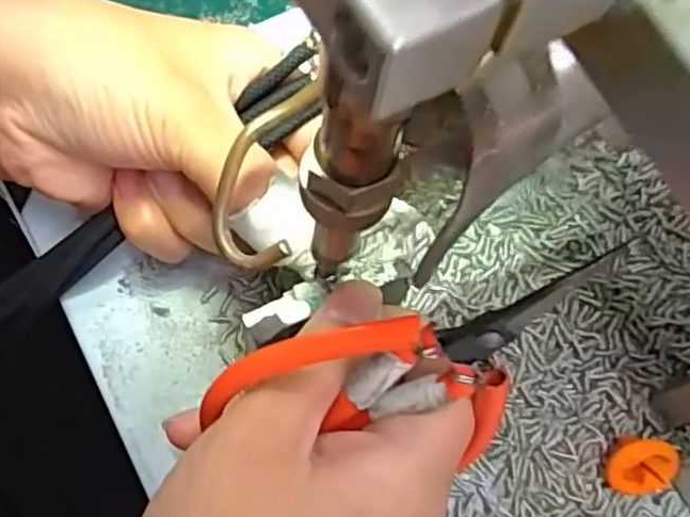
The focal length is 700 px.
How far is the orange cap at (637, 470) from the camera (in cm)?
21.3
